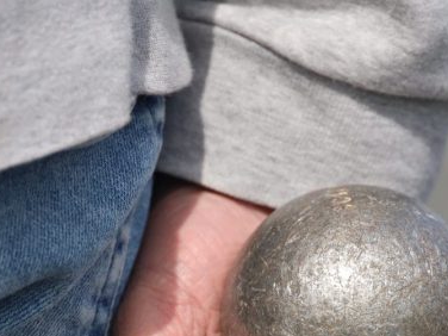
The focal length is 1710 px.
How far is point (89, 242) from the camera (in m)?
0.449
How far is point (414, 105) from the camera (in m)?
0.533
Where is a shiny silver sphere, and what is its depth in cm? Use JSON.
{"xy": [355, 305], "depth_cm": 47.0}
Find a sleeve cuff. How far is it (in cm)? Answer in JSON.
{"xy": [293, 128], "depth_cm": 53.3}
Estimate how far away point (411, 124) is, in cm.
53.6
